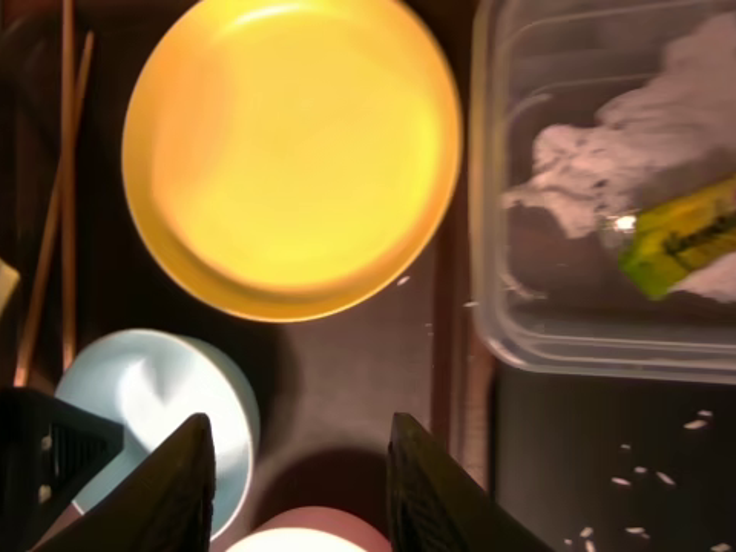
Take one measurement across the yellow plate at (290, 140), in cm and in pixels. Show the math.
Physical size ≈ 18.4 cm
Edge pixels: (123, 161), (459, 161)
Apparent size = 459 - 123 = 336 px
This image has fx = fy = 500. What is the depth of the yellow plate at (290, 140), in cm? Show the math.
Depth = focal length * physical size / apparent size = 500 * 18.4 / 336 = 27.4 cm
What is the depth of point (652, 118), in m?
0.22
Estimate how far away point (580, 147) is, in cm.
23.3
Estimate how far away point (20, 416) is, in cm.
20.2
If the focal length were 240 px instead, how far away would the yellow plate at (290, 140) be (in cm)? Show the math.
Depth = focal length * physical size / apparent size = 240 * 18.4 / 336 = 13.1 cm
